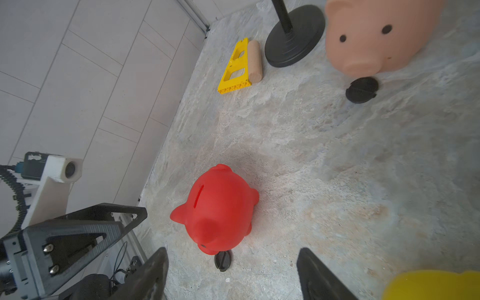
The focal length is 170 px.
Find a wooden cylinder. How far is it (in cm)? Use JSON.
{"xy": [255, 71], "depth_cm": 35.6}
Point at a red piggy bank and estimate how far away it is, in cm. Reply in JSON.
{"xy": [215, 214], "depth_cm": 22.3}
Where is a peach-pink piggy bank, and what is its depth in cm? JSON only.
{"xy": [377, 31], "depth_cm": 17.1}
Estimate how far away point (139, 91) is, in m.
0.591
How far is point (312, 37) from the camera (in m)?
0.305
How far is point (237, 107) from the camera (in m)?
0.398
